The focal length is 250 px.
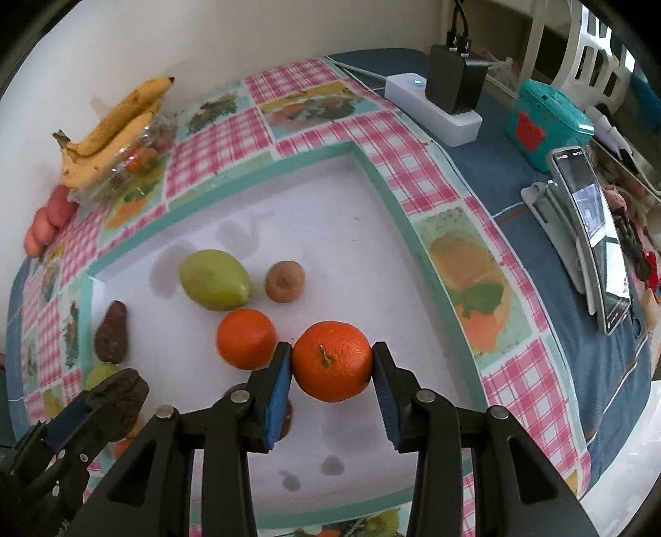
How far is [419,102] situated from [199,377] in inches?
12.26

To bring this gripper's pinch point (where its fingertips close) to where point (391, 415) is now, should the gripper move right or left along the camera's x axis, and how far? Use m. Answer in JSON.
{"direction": "right", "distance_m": 0.021}

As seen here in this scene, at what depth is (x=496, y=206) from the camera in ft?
0.570

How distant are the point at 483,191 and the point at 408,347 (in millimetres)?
150

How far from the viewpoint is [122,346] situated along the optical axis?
0.503 feet

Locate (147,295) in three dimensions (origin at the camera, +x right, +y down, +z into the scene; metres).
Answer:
(-0.159, 0.010, 0.181)

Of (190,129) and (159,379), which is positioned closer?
(159,379)

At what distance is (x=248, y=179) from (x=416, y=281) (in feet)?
0.466

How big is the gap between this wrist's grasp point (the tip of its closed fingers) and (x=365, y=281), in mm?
55

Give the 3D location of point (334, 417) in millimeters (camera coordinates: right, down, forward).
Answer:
(3, 79, 137)

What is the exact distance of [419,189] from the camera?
186 mm

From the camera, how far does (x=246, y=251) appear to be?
180 millimetres

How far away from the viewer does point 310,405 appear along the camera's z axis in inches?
5.53

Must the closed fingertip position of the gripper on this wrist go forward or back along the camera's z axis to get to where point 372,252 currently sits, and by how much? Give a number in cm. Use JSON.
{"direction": "forward", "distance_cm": 3.9}

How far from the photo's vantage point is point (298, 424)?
5.39 inches

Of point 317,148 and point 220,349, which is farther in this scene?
point 317,148

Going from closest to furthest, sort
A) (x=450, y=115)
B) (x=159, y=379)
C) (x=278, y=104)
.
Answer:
(x=159, y=379), (x=450, y=115), (x=278, y=104)

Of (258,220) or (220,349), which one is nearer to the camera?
(220,349)

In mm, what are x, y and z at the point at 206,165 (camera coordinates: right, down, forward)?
(-126, -122, 218)

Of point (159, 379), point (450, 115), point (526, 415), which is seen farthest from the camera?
point (450, 115)

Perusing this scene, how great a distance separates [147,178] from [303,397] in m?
0.307

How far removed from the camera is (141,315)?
0.574 feet

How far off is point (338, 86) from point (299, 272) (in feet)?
0.900

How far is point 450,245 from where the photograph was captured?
0.167 meters

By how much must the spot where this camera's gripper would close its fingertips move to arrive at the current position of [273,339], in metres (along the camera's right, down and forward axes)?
(-0.032, -0.006, 0.008)

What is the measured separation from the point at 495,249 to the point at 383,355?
0.422 ft

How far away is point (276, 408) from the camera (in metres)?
0.081
